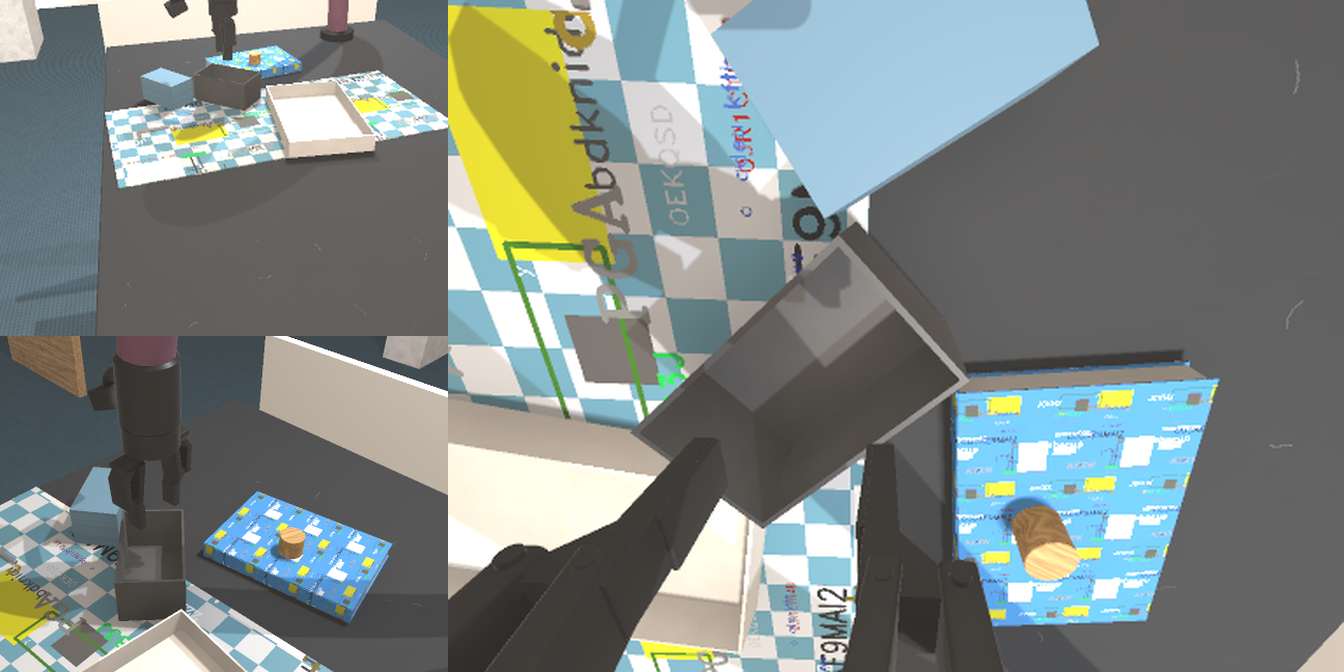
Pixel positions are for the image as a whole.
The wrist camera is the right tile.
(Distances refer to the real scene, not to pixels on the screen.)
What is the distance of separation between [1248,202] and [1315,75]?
5.1 centimetres

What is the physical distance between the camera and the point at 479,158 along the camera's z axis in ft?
0.535

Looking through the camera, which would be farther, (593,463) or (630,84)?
(593,463)

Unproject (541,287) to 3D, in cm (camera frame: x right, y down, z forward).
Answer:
(-18.1, -2.5, 18.6)

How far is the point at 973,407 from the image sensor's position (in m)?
0.190

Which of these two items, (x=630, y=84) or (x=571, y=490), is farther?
(x=571, y=490)

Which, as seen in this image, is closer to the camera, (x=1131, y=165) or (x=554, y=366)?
(x=1131, y=165)

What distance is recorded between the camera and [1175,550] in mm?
259

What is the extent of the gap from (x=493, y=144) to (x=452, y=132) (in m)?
0.016

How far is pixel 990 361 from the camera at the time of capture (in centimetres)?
20.3

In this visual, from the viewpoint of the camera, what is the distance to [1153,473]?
0.206 metres

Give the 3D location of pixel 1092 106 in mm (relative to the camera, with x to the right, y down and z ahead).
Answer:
(85, -100, 157)

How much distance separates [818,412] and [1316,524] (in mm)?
347

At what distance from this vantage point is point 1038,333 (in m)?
0.197

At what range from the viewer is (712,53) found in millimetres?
148

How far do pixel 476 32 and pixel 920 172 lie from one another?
187 mm

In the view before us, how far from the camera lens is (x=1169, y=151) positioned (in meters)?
0.163
